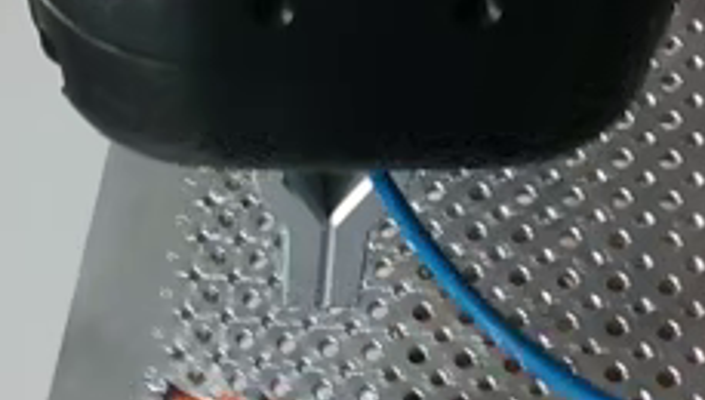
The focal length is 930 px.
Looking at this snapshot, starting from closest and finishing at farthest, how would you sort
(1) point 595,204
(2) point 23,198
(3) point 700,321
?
1. (3) point 700,321
2. (1) point 595,204
3. (2) point 23,198

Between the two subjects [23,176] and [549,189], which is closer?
[549,189]

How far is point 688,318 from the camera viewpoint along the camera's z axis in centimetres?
40.2

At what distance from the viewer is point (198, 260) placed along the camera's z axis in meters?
0.445

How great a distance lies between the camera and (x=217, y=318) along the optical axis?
16.98 inches

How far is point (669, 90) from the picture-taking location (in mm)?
447

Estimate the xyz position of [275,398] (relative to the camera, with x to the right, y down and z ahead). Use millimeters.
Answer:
(-34, 88, 411)

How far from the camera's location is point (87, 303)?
0.444 metres

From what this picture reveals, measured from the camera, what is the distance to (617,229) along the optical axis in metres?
0.423

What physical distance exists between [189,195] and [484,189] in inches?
5.63

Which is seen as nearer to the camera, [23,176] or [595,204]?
[595,204]

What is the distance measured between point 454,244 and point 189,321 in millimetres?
128

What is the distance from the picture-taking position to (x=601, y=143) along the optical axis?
0.442m

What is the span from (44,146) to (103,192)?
0.057 meters

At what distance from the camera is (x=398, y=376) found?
1.339 feet

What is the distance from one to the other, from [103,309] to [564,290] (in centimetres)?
21.3

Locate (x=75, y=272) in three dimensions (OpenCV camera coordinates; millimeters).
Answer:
(-141, 37, 463)

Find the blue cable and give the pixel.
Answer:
(574, 383)
